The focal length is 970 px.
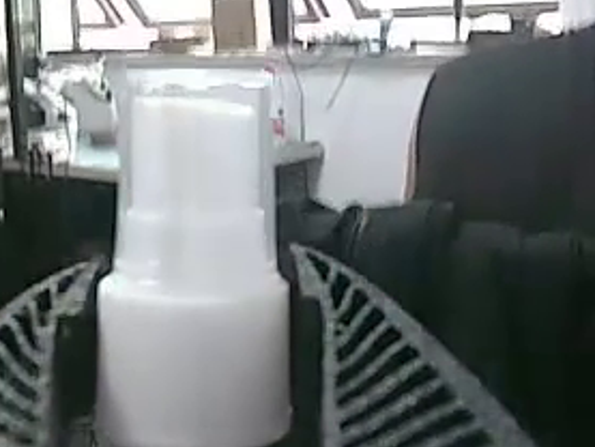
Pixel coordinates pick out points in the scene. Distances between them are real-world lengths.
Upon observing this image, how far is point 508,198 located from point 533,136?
53 millimetres

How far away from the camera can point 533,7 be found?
7.668 feet

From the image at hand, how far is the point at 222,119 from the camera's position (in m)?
0.122

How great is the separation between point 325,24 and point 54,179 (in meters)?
0.962

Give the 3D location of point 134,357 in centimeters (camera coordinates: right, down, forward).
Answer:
(-2.0, 1.6, 12.1)

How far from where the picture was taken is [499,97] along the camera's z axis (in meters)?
0.790

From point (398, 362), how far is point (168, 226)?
0.033 m

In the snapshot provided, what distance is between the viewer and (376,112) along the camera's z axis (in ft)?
8.399

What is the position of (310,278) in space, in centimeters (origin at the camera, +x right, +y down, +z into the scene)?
(0.2, 0.7, 12.5)

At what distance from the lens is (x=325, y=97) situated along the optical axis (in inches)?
104.05

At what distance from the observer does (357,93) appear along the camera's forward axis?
2.586 m

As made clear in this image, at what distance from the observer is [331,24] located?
271.3 centimetres

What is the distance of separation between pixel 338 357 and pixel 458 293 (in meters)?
0.554

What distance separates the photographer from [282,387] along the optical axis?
12.6 centimetres

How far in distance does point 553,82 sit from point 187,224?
69.6 cm

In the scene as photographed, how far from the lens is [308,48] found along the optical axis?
2.673 metres

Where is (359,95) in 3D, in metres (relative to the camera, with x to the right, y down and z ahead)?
(0.168, -0.343, 2.582)
